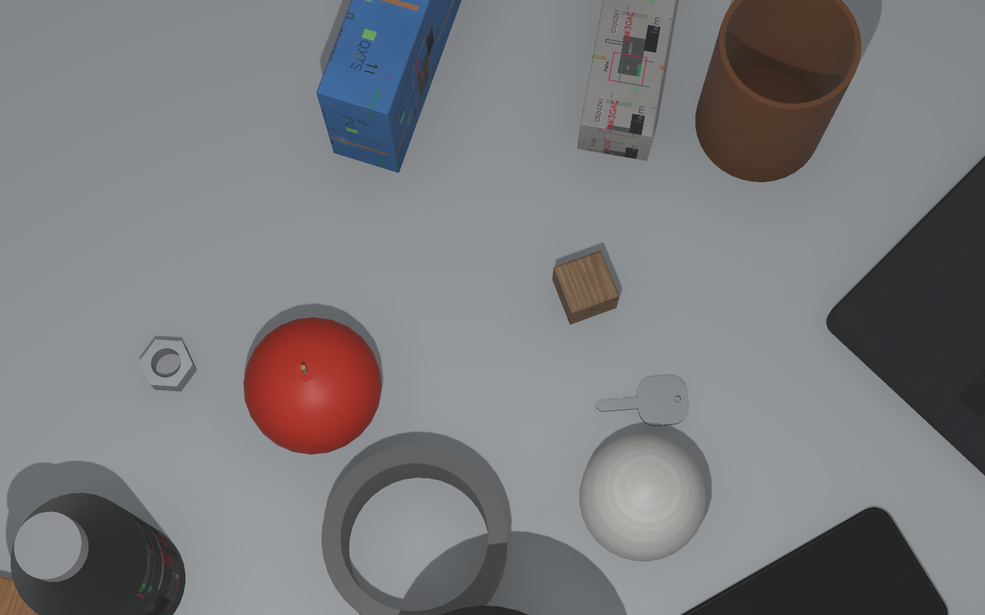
1. How far does the key located at (654, 401) lie from the point of view of this shot in inches? Round it. Reply in plain English.
In this image, the depth of the key located at (654, 401) is roughly 36 in.
2. Measure the ball located at (642, 496) to the key located at (654, 401), straight line. (in inches) Round it. Reply in plain English.
The ball located at (642, 496) and the key located at (654, 401) are 4 in apart.
3. Guess how far the ball located at (642, 496) is from the lens. (in inches) Round it. Reply in plain English.
The range from the camera to the ball located at (642, 496) is 33 in.
